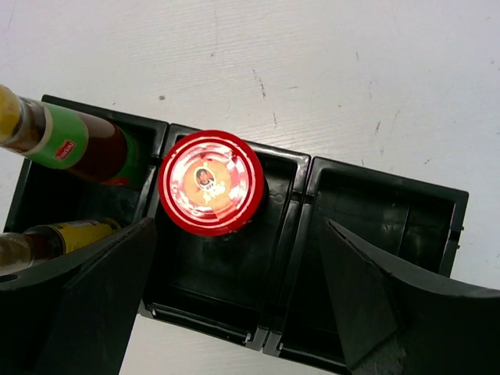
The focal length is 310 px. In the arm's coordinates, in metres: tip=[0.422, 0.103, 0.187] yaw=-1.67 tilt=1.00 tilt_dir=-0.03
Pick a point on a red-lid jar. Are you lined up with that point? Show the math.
Red-lid jar: pixel (211, 180)
Where the gripper would land if it went straight down: (246, 226)
Offset right in the image ≈ -0.022 m
Offset up in the image ≈ 0.027 m
Image right, in the arm's axes = (cos(yaw), sin(yaw)) = (cos(-1.67), sin(-1.67)) = (-0.099, -0.995)
Image up, in the arm's axes = (-sin(yaw), cos(yaw)) = (0.995, -0.099)
Move = offset right × image right + offset up × image up = -0.022 × (-0.099, -0.995) + 0.027 × (0.995, -0.099) = (0.029, 0.019) m
Goal = tip + move = (0.422, 0.103) + (0.029, 0.019) = (0.451, 0.122) m
Length of the move = √(0.029² + 0.019²) = 0.035 m
Lined up (within 0.02 m)? 0.035 ≥ 0.02, so no
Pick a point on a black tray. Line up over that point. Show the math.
Black tray: pixel (214, 287)
Where the gripper would land if it went straight down: (246, 226)
Offset right in the image ≈ -0.050 m
Offset up in the image ≈ -0.063 m
Image right, in the arm's axes = (cos(yaw), sin(yaw)) = (cos(-1.67), sin(-1.67)) = (-0.099, -0.995)
Image up, in the arm's axes = (-sin(yaw), cos(yaw)) = (0.995, -0.099)
Move = offset right × image right + offset up × image up = -0.050 × (-0.099, -0.995) + (-0.063) × (0.995, -0.099) = (-0.058, 0.056) m
Goal = tip + move = (0.422, 0.103) + (-0.058, 0.056) = (0.364, 0.159) m
Length of the move = √((-0.058)² + 0.056²) = 0.081 m
Lined up to begin with (within 0.02 m)? 0.081 ≥ 0.02, so no
